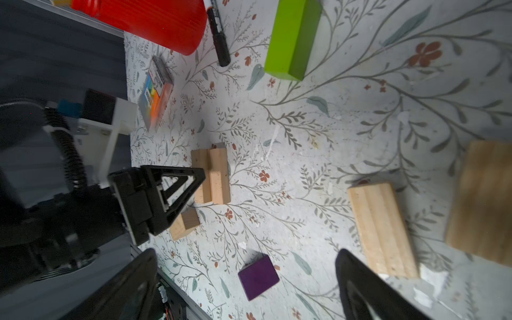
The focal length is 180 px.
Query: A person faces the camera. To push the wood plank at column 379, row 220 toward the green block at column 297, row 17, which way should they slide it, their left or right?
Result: Right.
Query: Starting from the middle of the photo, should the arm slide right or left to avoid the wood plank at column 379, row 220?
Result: Left.
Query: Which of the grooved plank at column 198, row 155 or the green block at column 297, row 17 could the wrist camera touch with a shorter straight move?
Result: The green block.
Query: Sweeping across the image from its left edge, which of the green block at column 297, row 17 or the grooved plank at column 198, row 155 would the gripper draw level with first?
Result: The grooved plank.
